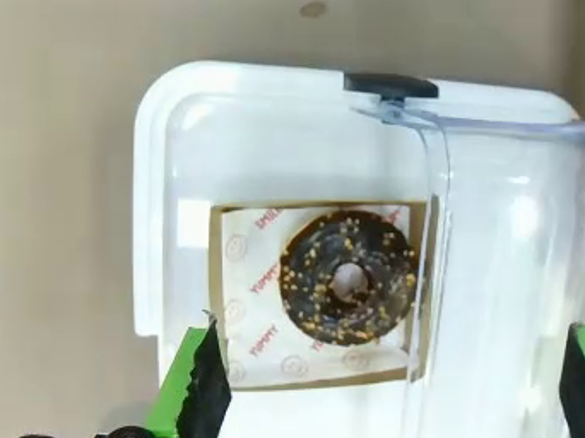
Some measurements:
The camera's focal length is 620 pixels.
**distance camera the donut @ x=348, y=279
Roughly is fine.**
40 centimetres

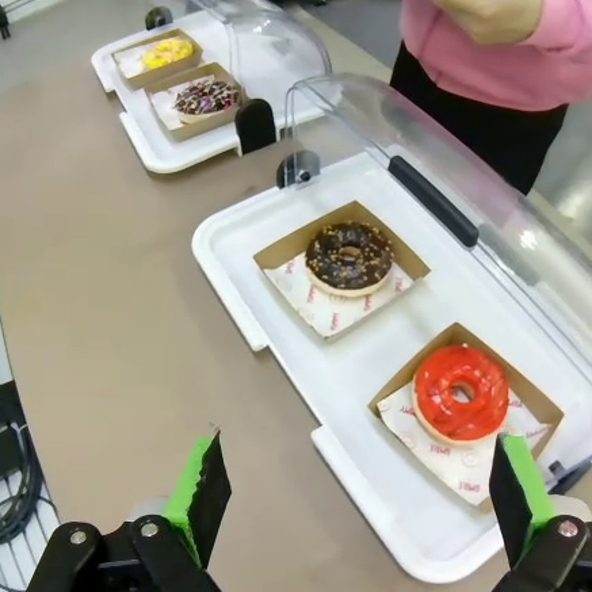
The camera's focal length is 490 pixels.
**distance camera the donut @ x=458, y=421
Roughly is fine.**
42 centimetres

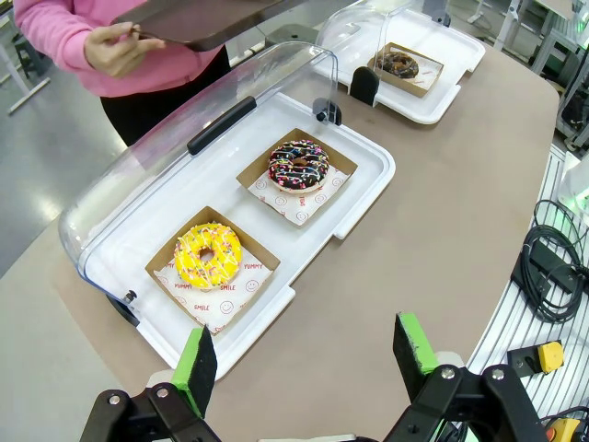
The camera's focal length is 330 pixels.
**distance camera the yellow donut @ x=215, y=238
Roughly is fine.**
44 centimetres

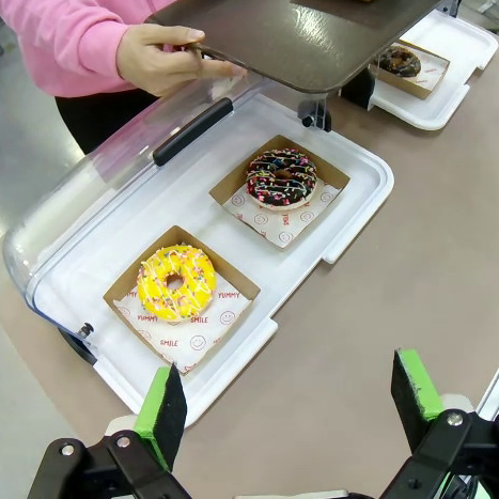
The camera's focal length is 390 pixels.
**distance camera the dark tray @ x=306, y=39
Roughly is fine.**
38 centimetres

